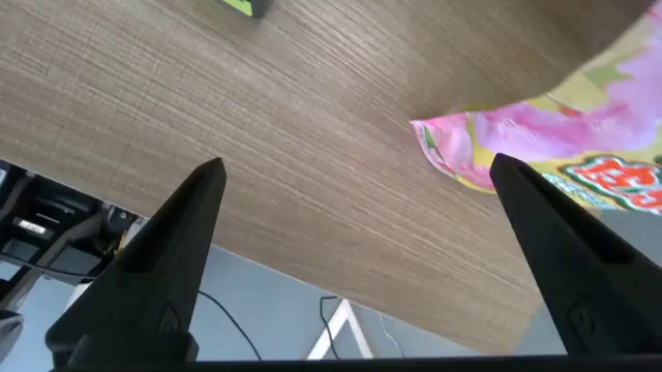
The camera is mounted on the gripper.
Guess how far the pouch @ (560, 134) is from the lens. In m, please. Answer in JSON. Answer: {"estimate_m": 0.141}
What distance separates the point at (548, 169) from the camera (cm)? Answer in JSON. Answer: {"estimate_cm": 17.0}
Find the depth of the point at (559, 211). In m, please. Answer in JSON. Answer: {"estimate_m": 0.088}
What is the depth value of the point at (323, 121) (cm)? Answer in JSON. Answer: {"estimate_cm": 25.4}
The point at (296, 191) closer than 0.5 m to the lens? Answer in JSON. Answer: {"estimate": true}
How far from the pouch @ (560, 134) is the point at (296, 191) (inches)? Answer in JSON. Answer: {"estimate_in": 6.9}
